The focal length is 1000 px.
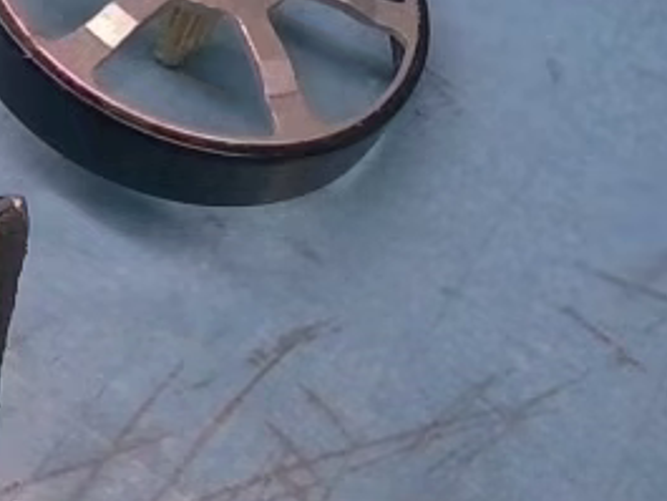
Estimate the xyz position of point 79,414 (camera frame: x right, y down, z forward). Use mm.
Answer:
(-40, 25, 158)

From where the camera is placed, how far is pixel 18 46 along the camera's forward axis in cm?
14.6

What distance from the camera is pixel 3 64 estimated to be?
0.150 metres

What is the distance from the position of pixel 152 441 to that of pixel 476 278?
0.062 m

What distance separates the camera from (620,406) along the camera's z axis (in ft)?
0.561

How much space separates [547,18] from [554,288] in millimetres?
63

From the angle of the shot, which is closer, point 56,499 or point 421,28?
point 56,499

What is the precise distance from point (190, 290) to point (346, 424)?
1.33 inches

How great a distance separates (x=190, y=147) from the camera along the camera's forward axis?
15.0cm

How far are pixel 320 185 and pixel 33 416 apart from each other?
60 millimetres

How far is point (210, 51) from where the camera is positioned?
0.635 feet

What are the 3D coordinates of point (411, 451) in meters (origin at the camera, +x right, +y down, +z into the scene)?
(0.012, 0.031, 0.163)

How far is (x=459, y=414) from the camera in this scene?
0.167 m

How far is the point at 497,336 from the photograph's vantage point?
17.4cm

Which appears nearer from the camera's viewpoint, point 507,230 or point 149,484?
point 149,484

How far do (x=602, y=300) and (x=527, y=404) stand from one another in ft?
0.081

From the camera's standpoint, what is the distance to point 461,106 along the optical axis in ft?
0.641

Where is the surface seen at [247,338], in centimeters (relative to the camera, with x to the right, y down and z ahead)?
(-1.4, 1.4, 16.8)

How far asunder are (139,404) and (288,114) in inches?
2.04

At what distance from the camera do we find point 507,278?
0.588 feet

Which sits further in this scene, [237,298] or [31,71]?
[237,298]
